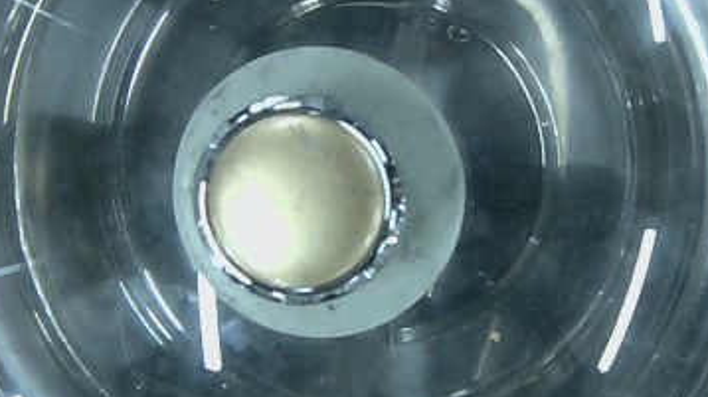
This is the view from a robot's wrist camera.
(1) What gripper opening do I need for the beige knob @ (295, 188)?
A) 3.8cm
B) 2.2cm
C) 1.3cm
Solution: A
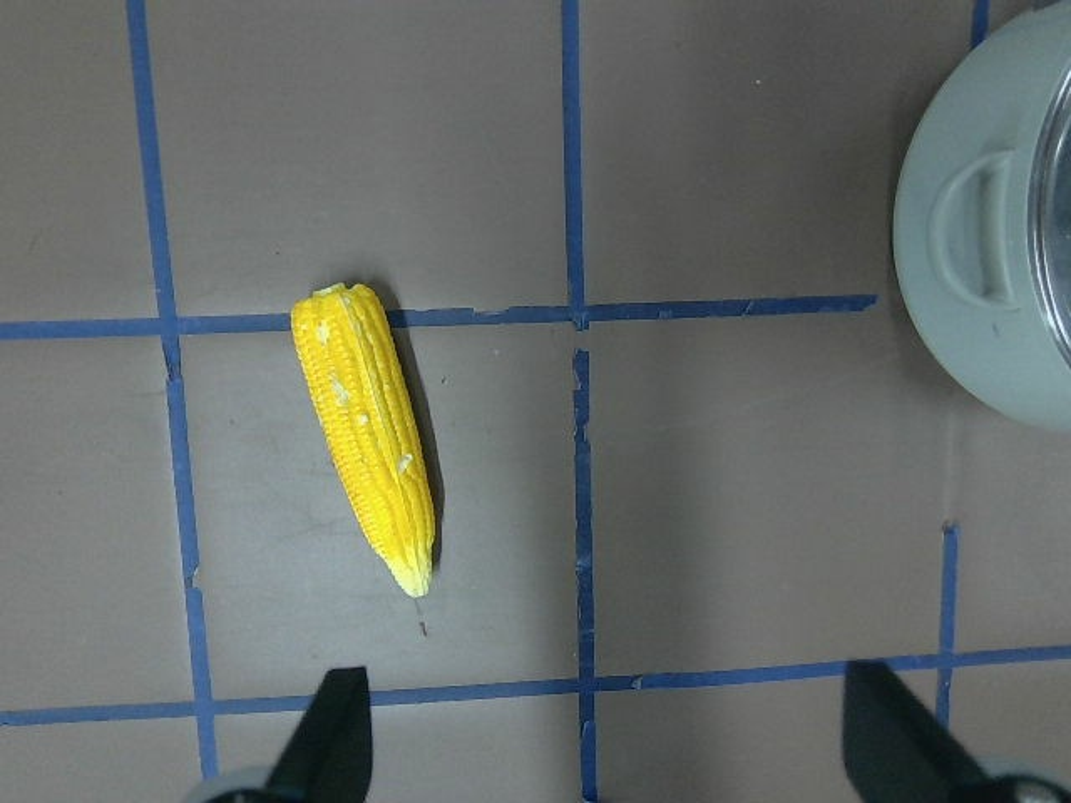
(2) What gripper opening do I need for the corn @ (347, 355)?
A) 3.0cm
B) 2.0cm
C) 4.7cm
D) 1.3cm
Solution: C
